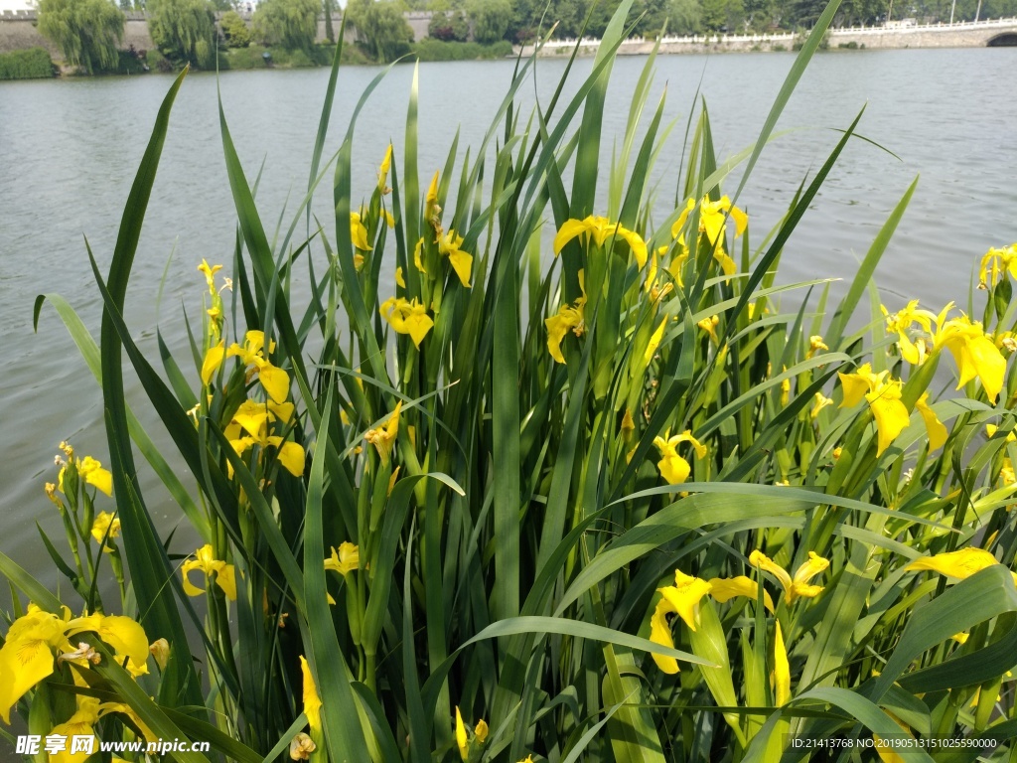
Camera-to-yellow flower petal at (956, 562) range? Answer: ~0.642 m.
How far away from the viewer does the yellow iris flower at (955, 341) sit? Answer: ~0.647 m.
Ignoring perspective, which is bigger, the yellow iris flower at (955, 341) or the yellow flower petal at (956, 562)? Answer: The yellow iris flower.
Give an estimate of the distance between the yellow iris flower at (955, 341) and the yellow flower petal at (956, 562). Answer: ~0.151 m.
